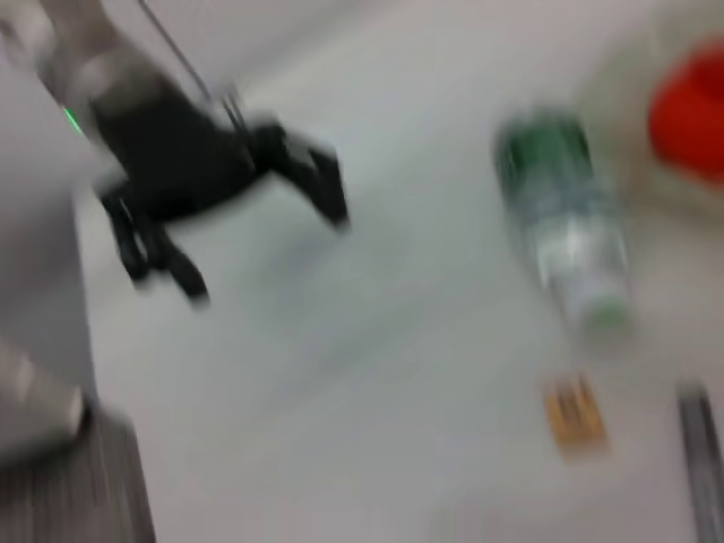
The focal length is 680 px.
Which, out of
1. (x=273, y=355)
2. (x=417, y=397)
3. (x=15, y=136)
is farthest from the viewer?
(x=15, y=136)

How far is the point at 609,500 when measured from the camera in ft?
0.990

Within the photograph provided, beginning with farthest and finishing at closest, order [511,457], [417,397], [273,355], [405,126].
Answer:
[405,126], [273,355], [417,397], [511,457]

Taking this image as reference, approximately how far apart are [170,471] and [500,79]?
1.460ft

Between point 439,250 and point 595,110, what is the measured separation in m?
0.175

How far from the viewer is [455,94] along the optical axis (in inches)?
25.92

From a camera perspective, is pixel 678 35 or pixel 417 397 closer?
pixel 417 397

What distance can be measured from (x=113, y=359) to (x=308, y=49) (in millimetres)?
458

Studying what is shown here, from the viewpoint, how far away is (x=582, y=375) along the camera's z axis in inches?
13.97

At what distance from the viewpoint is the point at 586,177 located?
40.1 centimetres

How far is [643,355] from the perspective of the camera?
1.140ft

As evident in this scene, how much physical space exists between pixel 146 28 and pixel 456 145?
39.6 cm

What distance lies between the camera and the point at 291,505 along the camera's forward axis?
0.373 meters

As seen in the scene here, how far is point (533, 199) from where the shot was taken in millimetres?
405

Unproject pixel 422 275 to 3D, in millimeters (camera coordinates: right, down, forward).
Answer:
(36, 2, 471)

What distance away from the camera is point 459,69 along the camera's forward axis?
697 mm

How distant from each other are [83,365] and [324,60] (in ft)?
1.718

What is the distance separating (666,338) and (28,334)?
0.802 m

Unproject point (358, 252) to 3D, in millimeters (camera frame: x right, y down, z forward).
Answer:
(-9, -15, 524)

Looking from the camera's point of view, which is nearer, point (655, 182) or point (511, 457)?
point (511, 457)

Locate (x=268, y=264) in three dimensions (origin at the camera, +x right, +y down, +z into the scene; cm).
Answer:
(-8.4, -0.7, 56.5)

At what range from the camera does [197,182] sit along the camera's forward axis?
39.3cm
